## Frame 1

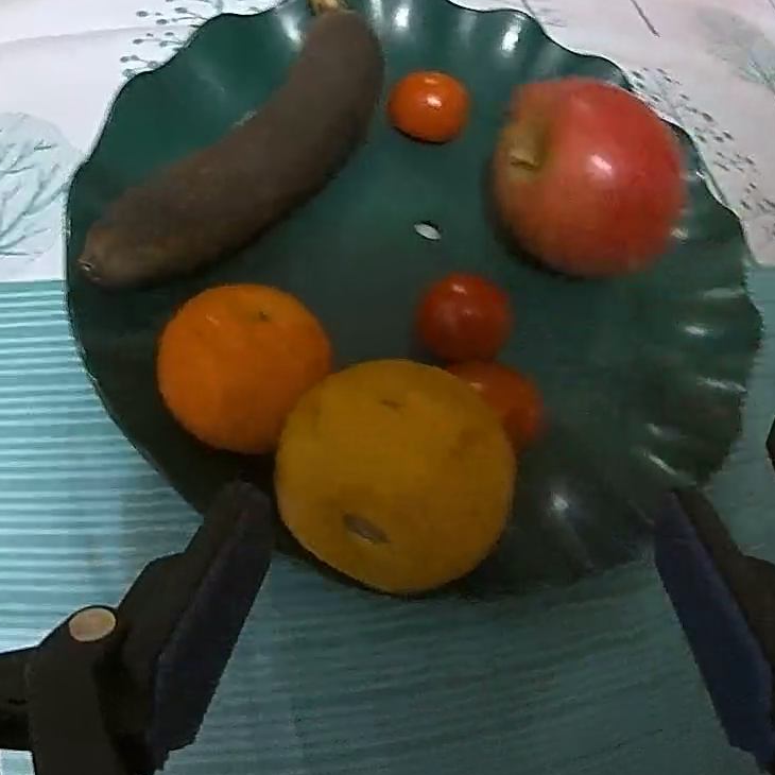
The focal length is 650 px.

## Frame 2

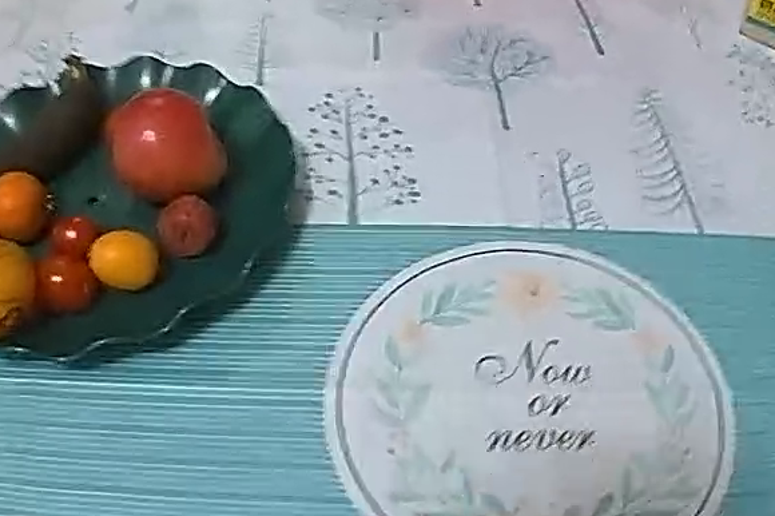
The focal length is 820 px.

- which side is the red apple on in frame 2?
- Left.
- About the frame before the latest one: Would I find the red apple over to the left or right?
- Right.
